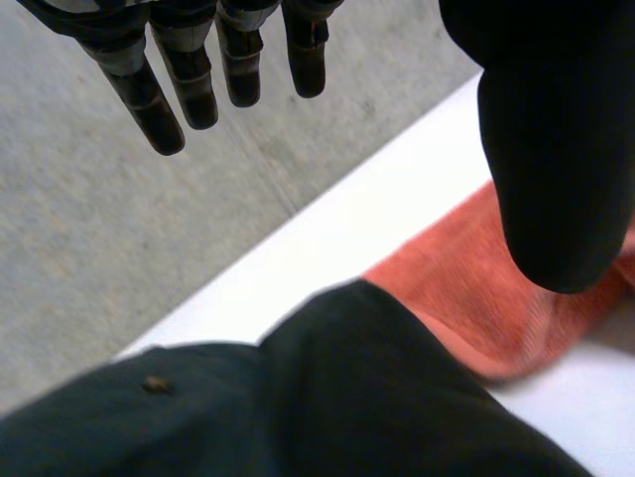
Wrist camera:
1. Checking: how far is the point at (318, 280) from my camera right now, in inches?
Roughly 16.9 inches.
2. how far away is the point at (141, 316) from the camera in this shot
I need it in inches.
I'd estimate 22.1 inches.
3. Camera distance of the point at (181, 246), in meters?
Roughly 0.570 meters from the viewpoint.
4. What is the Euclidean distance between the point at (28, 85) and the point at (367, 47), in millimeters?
About 489 millimeters apart.
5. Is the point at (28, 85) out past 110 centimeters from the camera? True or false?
false
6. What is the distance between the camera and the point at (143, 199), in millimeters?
Estimated at 540 millimeters.
